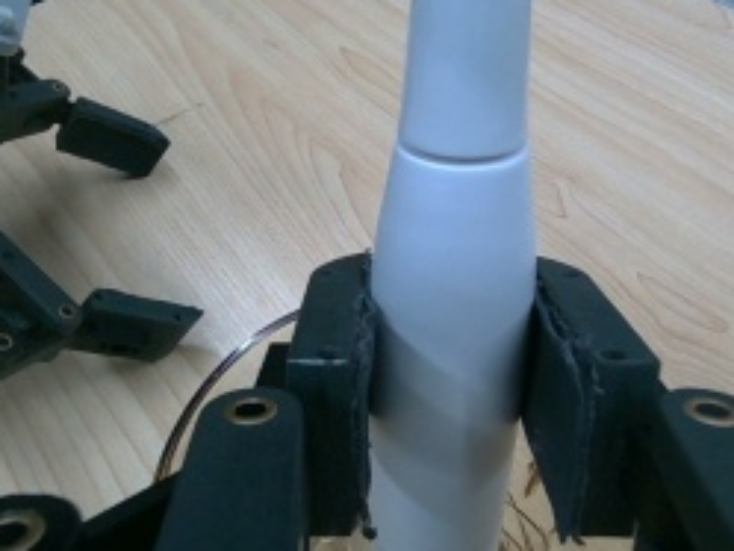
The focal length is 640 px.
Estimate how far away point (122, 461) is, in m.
0.206
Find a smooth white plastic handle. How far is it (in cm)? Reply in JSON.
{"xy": [455, 281], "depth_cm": 8.4}
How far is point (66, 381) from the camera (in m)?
0.224
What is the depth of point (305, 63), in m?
0.331
